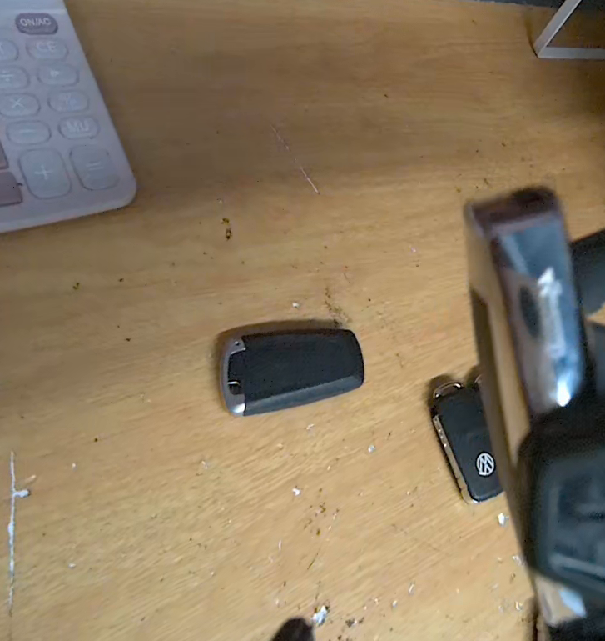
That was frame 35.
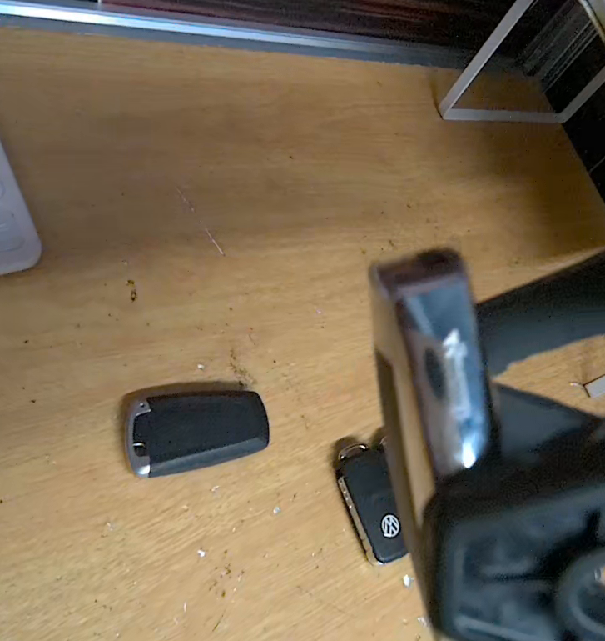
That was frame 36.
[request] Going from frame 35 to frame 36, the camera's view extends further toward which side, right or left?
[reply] right
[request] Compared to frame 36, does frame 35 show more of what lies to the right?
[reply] no
